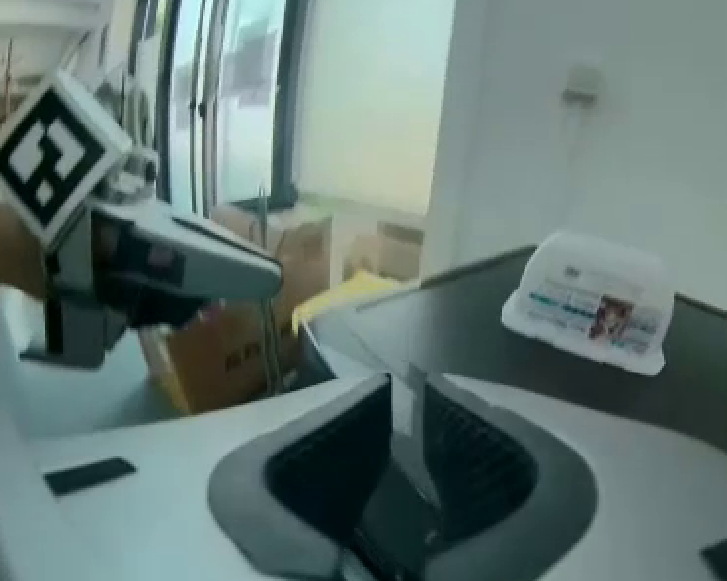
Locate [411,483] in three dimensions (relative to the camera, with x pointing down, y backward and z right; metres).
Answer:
(0.107, -0.155, 0.023)

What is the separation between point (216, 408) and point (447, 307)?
1.006 metres

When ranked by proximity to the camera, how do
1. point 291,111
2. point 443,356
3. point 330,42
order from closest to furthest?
point 443,356 < point 330,42 < point 291,111

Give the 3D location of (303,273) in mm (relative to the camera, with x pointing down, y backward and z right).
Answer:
(-62, -1166, -235)

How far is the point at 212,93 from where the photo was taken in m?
1.633

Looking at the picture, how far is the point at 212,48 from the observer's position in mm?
1501

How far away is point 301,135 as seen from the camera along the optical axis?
1.412 m

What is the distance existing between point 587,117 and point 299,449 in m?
0.840

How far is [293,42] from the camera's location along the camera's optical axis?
117.4 centimetres

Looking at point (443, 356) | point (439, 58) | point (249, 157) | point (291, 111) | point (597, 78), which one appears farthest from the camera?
point (249, 157)

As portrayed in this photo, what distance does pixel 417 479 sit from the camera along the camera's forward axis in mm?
156

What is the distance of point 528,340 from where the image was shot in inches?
10.32

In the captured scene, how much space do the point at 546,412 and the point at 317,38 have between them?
5.452 ft

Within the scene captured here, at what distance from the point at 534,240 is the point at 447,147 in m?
0.358

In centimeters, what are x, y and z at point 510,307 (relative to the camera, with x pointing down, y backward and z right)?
(2.1, -28.3, 14.9)

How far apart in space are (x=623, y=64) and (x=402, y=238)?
3.620ft

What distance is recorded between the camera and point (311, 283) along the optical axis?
4.005 ft

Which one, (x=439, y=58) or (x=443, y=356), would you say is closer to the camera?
(x=443, y=356)

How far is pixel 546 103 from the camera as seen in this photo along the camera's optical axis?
55.8 centimetres

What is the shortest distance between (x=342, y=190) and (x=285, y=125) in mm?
467

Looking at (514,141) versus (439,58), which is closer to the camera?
(514,141)

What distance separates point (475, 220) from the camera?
78.3 centimetres
